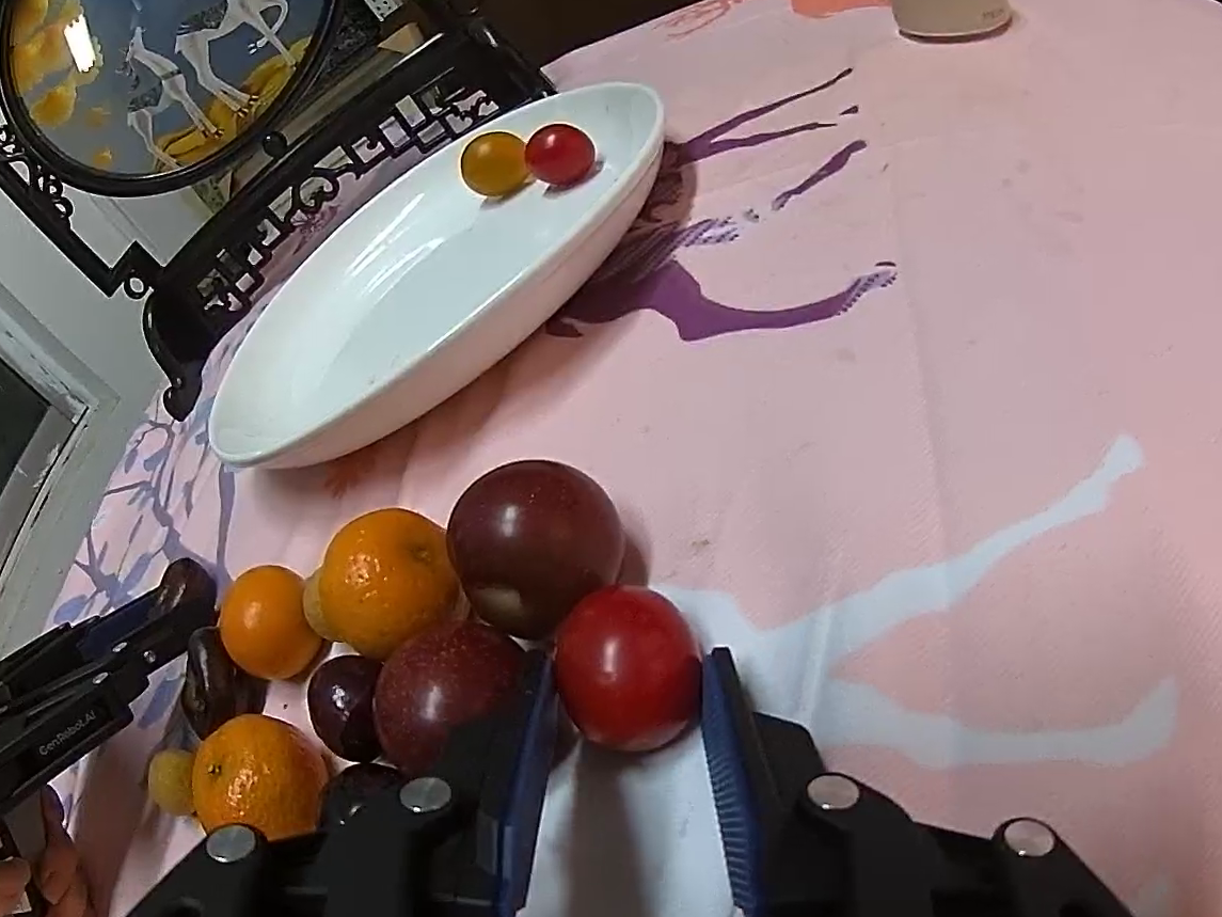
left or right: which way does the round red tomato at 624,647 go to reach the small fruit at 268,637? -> left
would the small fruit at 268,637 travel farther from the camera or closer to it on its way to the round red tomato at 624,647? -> closer
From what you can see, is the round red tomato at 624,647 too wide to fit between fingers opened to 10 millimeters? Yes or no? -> yes
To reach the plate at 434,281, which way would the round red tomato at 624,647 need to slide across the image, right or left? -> left
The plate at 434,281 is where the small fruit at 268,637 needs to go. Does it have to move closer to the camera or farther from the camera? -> farther
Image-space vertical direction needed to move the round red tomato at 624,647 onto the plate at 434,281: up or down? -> up
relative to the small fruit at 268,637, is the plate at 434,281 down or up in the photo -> up
